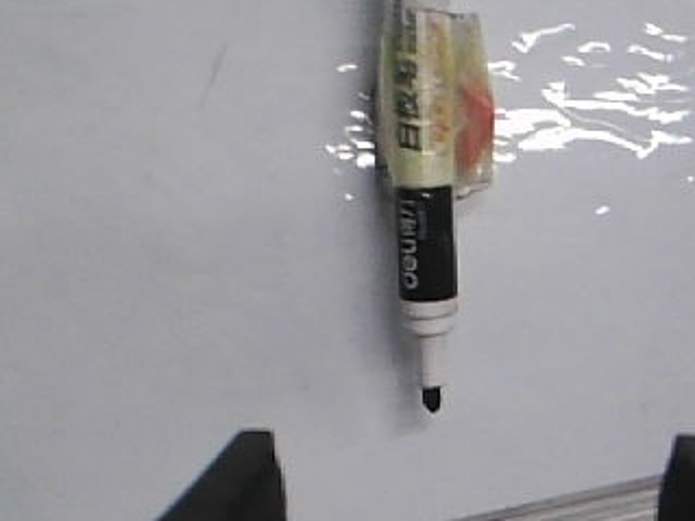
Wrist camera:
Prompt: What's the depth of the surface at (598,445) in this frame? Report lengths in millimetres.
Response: 289 millimetres.

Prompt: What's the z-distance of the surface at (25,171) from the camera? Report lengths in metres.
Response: 0.267 metres.

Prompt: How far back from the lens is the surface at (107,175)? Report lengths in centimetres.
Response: 26.8 centimetres.

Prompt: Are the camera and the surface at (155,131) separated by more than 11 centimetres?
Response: Yes.

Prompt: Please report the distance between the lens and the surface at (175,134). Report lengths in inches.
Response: 10.5 inches.

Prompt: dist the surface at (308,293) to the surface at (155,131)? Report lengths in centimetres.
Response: 5.4 centimetres.

